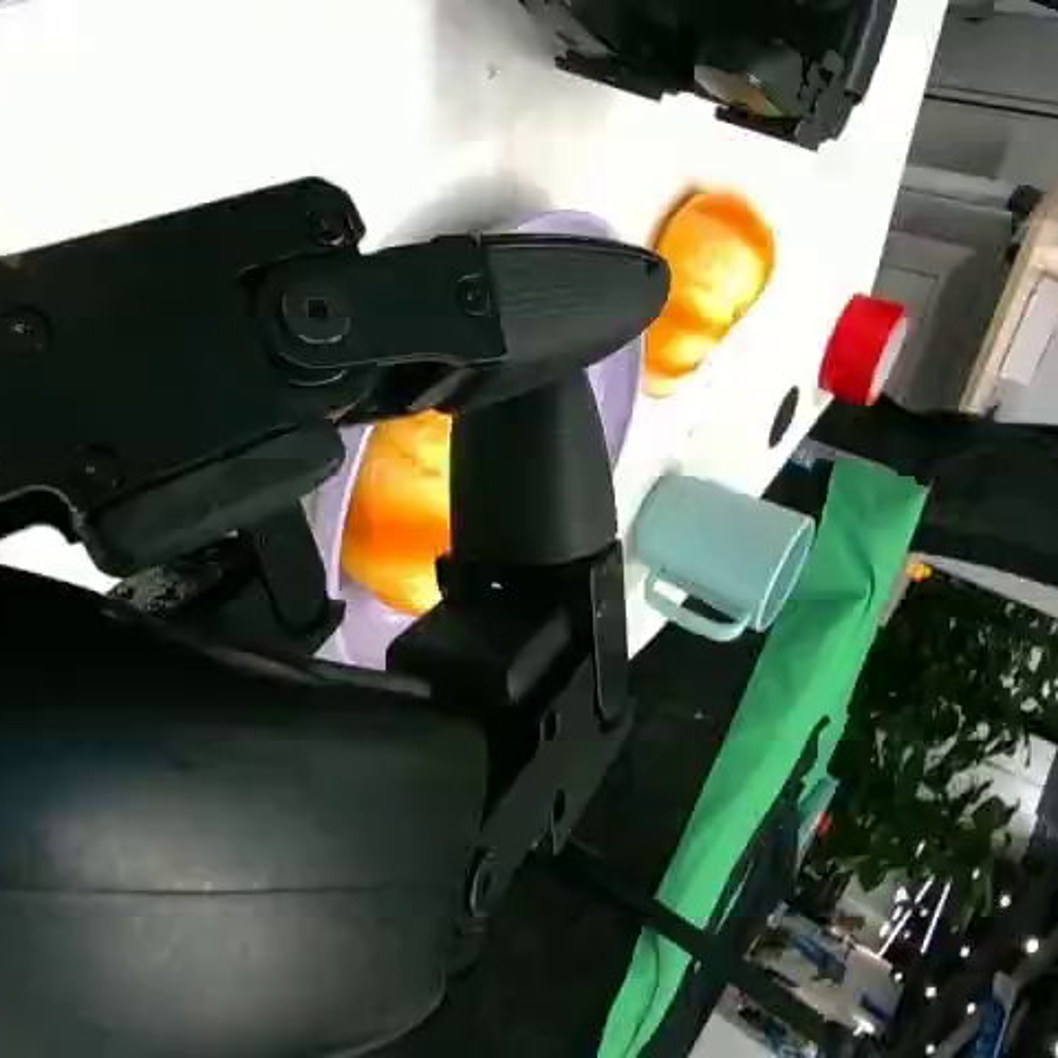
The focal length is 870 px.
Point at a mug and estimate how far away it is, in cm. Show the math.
Position in the image: (721, 554)
Endpoints: (631, 530), (790, 590)
Apparent size = √((790 − 631)² + (590 − 530)²) = 170 px
True size ≈ 10.9 cm
Distance = focal length × true size ÷ apparent size = 870 × 10.9 ÷ 170 = 55.8 cm
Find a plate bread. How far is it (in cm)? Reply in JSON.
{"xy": [395, 497], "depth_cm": 27.7}
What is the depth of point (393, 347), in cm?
8.1
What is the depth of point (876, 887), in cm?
445.6
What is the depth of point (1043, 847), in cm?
450.2
